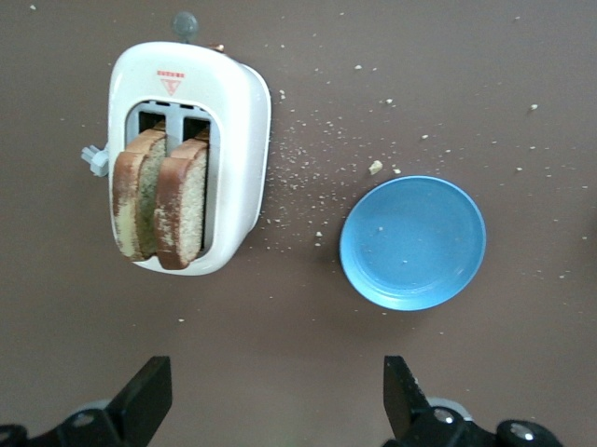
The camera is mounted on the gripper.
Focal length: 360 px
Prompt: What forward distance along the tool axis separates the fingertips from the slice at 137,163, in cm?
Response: 12.1 centimeters

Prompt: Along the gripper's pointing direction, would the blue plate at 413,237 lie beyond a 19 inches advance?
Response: no

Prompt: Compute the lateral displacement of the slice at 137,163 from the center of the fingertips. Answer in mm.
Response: 116 millimeters left

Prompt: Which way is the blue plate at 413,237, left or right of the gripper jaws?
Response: right

